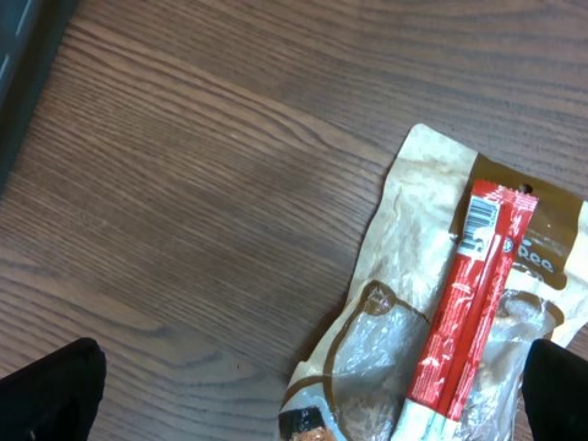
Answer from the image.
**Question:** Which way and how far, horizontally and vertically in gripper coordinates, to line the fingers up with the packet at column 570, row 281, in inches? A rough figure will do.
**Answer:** 6 in to the right; 2 in down.

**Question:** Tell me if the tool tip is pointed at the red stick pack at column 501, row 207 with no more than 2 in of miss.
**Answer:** No.

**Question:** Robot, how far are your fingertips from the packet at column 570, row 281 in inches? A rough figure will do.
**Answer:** 8 in.

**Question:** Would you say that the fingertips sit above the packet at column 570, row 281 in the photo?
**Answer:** No.

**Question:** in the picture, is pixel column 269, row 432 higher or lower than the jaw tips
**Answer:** Lower.

